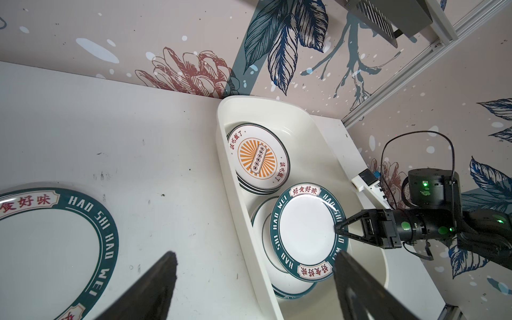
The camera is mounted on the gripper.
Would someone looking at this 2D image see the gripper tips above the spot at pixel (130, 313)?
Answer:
yes
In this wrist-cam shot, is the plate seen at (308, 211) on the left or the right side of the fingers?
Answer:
right
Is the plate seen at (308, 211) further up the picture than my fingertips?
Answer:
yes
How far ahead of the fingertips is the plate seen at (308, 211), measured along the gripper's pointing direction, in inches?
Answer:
9.4 in
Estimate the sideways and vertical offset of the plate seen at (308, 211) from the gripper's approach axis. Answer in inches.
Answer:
right: 4.8 in / down: 7.5 in
